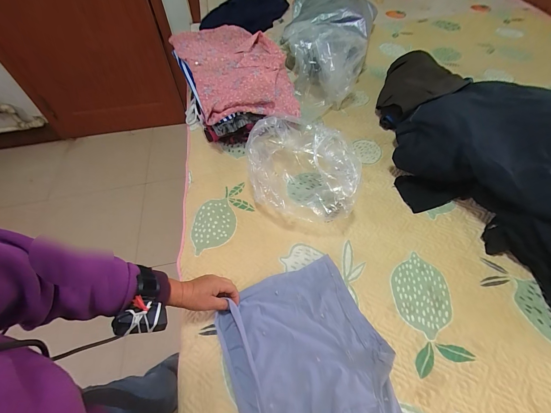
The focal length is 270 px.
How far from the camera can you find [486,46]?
1300 millimetres

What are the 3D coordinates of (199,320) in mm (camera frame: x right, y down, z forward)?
(-153, 230, 546)

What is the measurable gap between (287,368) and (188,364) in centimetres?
18.7

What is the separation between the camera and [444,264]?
0.617 m

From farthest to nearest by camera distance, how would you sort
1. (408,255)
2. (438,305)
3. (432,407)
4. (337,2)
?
(337,2)
(408,255)
(438,305)
(432,407)

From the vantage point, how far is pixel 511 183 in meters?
0.572

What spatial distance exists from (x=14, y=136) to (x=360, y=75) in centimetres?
239.0

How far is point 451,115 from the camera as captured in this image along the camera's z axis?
0.721 meters

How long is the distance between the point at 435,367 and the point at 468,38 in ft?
5.095

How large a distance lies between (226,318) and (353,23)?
113.5 cm

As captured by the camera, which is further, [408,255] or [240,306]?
[408,255]

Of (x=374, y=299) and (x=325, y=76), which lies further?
(x=325, y=76)

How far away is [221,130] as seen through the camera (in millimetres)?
787

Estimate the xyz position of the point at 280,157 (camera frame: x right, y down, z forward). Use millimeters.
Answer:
(14, -145, 802)

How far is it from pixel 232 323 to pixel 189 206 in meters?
0.348

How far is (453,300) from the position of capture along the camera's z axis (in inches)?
22.59

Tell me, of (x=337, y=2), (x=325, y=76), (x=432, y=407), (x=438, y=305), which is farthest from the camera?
(x=337, y=2)

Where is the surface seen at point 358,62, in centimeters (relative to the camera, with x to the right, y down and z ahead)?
(27.3, -47.7, 89.9)

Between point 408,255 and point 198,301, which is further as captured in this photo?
point 408,255

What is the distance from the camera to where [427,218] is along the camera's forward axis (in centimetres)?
69.4

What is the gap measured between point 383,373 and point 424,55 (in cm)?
103.1

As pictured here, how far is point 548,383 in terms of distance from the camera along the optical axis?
47.7cm

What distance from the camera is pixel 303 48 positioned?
950 millimetres
